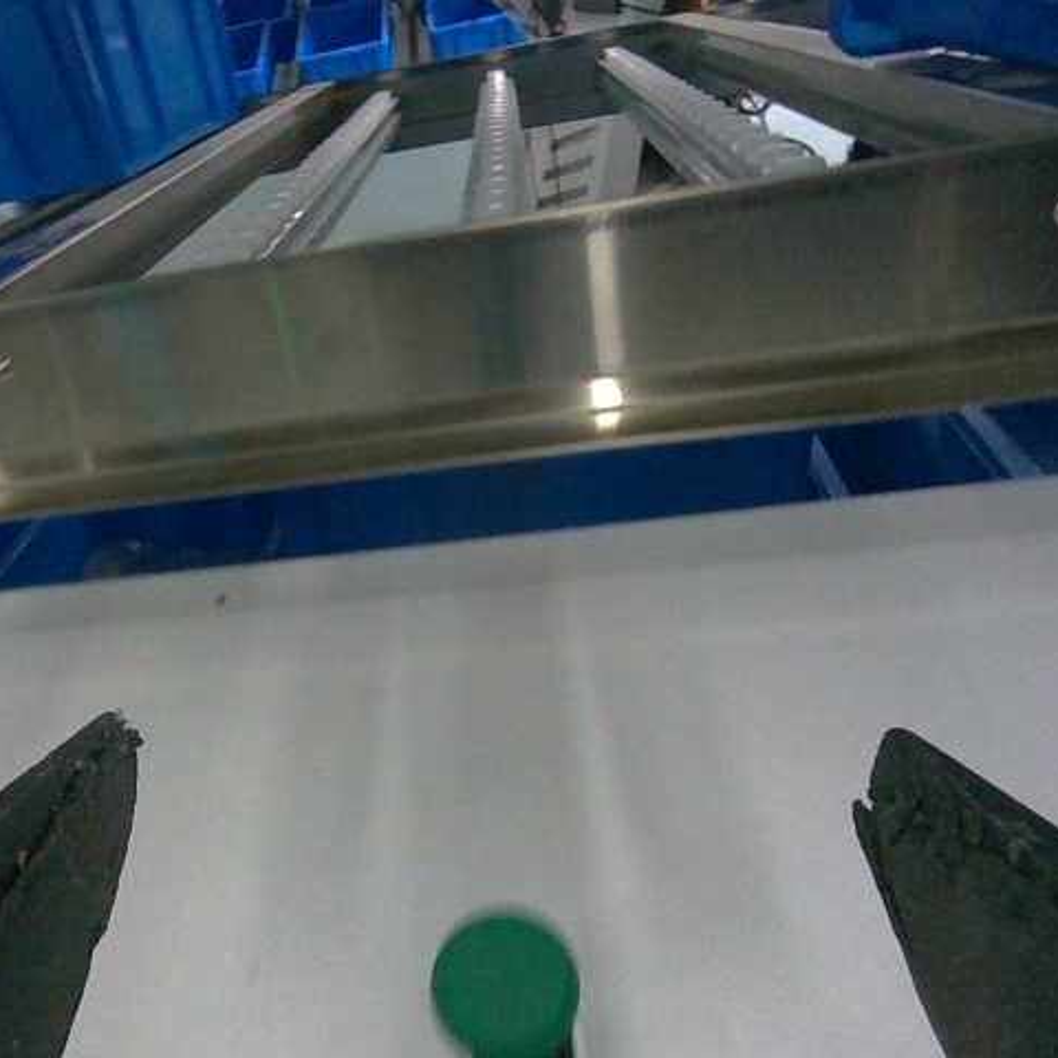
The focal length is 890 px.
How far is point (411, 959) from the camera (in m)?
0.297
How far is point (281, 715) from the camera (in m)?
0.385
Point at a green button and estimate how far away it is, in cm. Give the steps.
Location: (501, 975)
Endpoints: (430, 985), (578, 985)
Size in the image = 578 - 430 = 148 px
Real size: about 3.6 cm
Distance from the camera = focal length * real size / size in the image = 890 * 3.6 / 148 = 21.6 cm
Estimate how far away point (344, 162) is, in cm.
75.2
